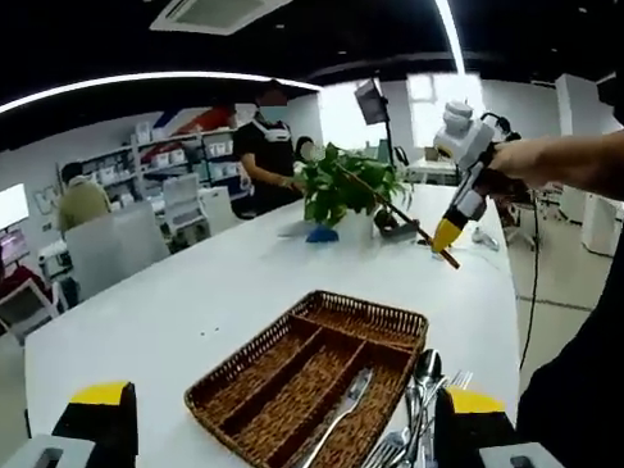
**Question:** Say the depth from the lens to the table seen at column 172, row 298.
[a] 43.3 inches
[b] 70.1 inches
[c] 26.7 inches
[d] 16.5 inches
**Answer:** c

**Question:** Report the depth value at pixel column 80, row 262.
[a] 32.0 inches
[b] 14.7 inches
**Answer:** a

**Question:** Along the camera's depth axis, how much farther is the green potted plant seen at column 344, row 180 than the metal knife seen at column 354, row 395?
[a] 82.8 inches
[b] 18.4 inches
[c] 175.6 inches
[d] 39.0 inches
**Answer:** b

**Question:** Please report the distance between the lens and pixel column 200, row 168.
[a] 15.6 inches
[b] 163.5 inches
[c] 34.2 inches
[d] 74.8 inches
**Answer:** b

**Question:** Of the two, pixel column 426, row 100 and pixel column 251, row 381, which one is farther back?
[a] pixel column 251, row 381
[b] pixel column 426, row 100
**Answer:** b

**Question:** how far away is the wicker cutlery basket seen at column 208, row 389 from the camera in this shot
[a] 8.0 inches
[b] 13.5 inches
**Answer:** b

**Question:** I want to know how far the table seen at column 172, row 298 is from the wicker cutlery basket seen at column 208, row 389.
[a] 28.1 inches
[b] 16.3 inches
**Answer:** b

